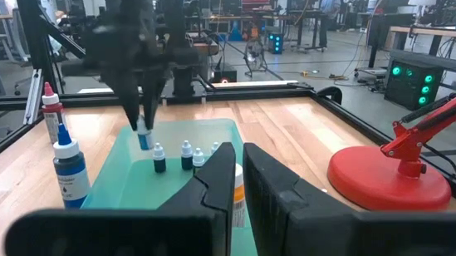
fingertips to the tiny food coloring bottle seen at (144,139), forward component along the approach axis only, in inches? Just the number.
9.3
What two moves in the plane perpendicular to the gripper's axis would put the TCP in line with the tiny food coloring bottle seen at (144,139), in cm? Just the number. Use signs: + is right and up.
-10.4, -10.0
